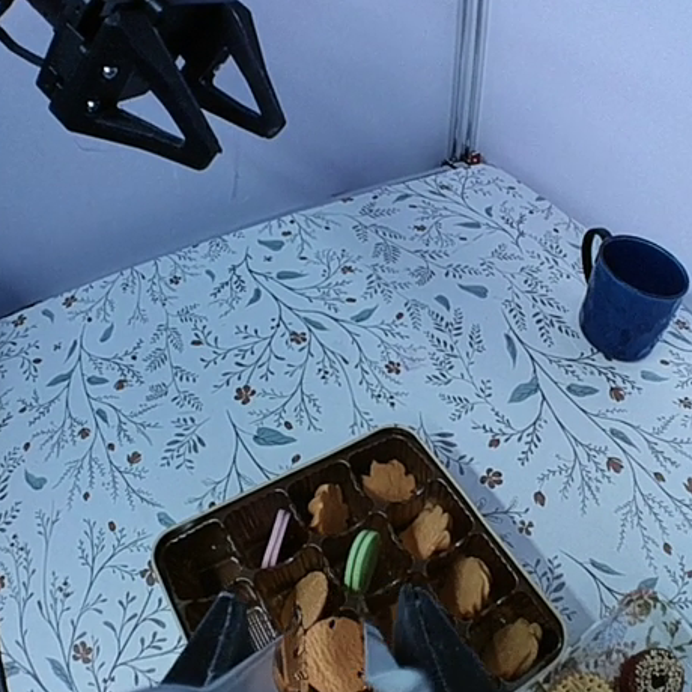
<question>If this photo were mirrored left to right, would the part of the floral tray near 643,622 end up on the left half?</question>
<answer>yes</answer>
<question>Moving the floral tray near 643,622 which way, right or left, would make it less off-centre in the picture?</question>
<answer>left</answer>
